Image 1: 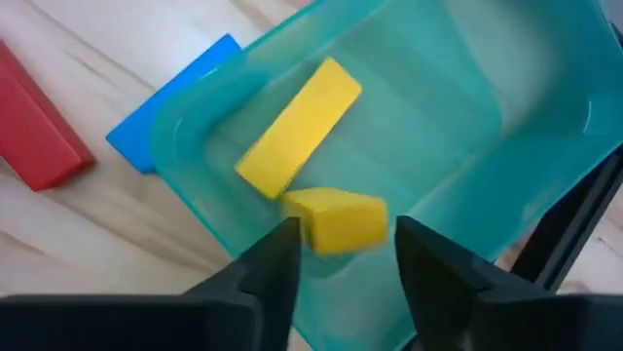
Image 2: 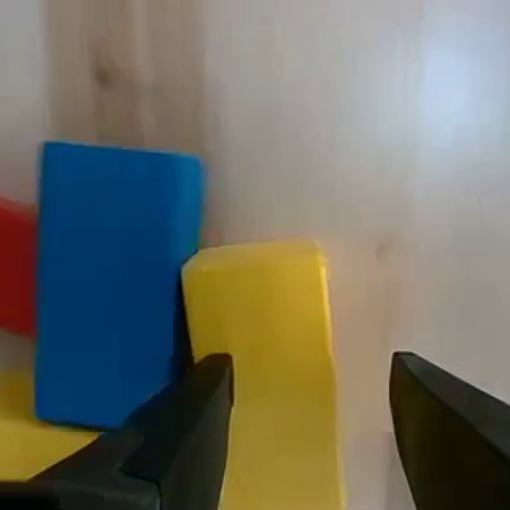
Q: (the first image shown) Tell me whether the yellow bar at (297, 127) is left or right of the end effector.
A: left
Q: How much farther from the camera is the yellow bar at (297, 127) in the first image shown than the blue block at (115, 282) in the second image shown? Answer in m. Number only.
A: 0.058
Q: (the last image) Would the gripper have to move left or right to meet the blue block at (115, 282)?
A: left
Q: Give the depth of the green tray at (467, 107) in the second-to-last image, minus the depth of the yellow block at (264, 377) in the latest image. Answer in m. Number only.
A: 0.099
